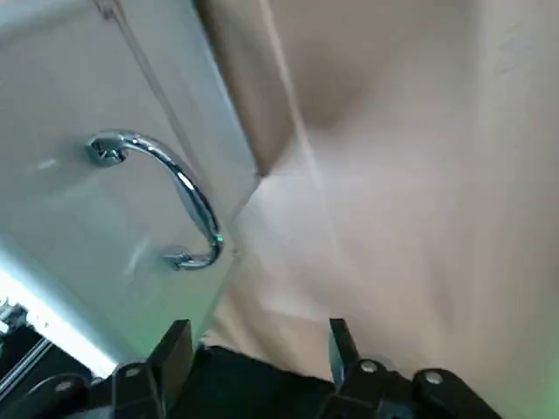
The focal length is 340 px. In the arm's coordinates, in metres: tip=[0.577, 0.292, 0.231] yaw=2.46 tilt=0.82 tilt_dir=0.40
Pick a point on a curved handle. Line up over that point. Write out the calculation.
Curved handle: at (107, 147)
Going straight down, the gripper lands at: (387, 100)
Gap right in the picture: about -0.139 m
Gap up in the picture: about 0.024 m (measured parallel to the ground, though from here the point appears below the landing spot)
Picture right, in the arm's axes = (cos(yaw), sin(yaw)) = (cos(2.46), sin(2.46)) = (-0.777, 0.630)
Picture up, in the arm's axes = (-sin(yaw), cos(yaw)) = (-0.630, -0.777)
Move = gap right * picture right + gap up * picture up = -0.139 * (-0.777, 0.630) + 0.024 * (-0.630, -0.777) = (0.093, -0.106) m
Goal = tip + move = (0.577, 0.292) + (0.093, -0.106) = (0.670, 0.186) m
Length of the move = sqrt(0.093^2 + (-0.106)^2) = 0.141 m
Lined up already (within 0.02 m)? 0.141 >= 0.02, so no
